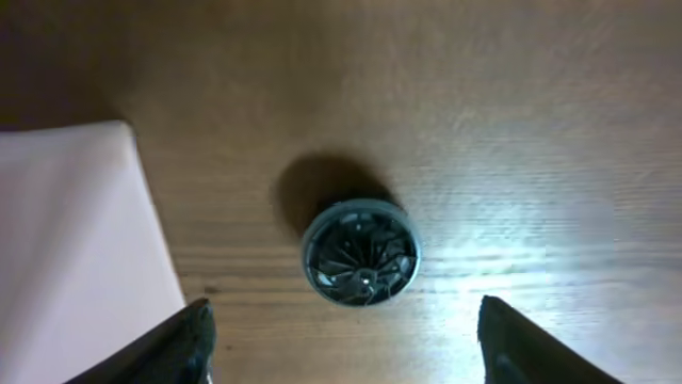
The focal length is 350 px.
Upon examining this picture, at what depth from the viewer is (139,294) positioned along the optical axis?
0.578ft

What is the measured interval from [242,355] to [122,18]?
17.6 cm

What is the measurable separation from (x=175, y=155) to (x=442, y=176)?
0.120m

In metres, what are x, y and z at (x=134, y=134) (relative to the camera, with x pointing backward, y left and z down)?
(-0.149, 0.088, -0.024)

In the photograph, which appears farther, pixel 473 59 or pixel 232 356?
pixel 232 356

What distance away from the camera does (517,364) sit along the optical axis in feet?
0.245

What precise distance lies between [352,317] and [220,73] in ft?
0.452

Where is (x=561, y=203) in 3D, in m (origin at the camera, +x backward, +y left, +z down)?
(-0.164, -0.107, 0.006)

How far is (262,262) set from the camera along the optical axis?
17.4 centimetres

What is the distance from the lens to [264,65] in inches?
5.46

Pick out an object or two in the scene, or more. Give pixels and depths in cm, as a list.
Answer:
- table [522, 273]: 17.9 cm

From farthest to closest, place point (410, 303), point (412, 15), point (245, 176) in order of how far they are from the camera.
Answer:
1. point (410, 303)
2. point (245, 176)
3. point (412, 15)

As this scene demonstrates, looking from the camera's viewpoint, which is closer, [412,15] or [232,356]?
[412,15]

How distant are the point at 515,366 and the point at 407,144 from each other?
0.317ft

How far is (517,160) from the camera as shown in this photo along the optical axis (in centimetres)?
15.5

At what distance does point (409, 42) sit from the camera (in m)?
0.136

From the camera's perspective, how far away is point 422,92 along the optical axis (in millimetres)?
144

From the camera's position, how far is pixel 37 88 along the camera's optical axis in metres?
0.141
